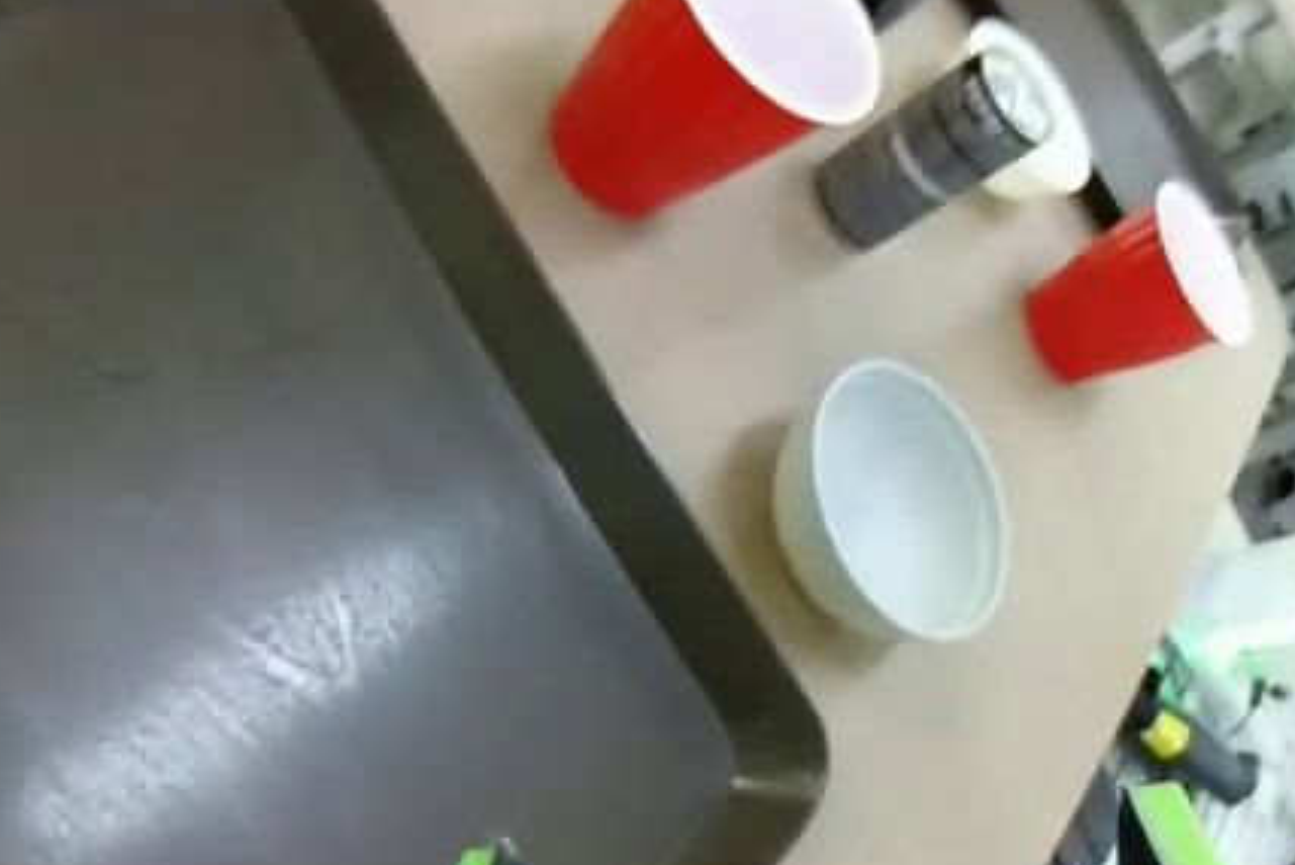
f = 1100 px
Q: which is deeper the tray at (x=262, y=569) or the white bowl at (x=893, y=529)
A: Measured from the camera, the farther of the tray at (x=262, y=569) and the white bowl at (x=893, y=529) is the white bowl.
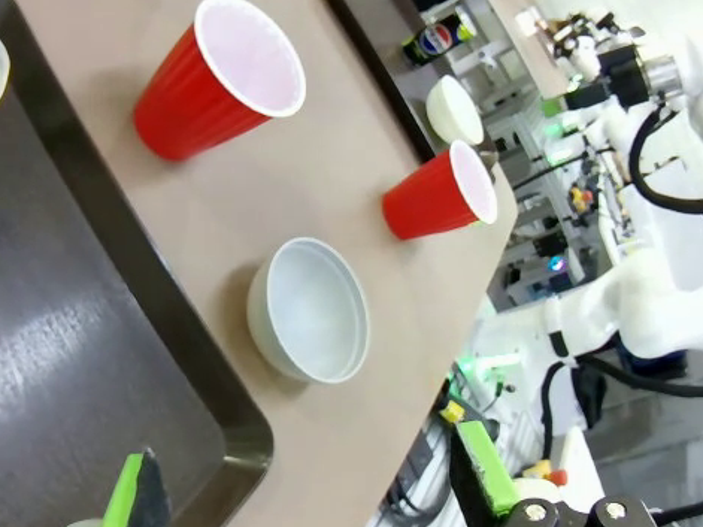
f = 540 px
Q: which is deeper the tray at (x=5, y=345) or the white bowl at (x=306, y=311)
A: Measured from the camera, the farther of the tray at (x=5, y=345) and the white bowl at (x=306, y=311) is the white bowl.
